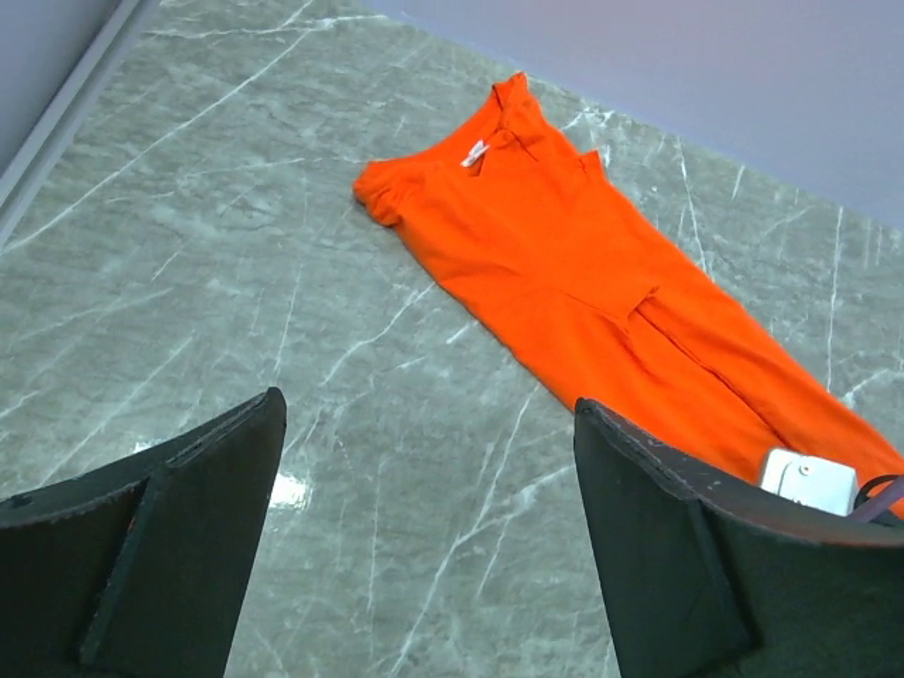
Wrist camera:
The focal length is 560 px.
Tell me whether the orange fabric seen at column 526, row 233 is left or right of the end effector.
right
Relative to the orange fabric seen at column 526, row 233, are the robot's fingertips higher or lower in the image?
lower
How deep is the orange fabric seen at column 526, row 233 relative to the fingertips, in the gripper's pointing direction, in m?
0.310 m
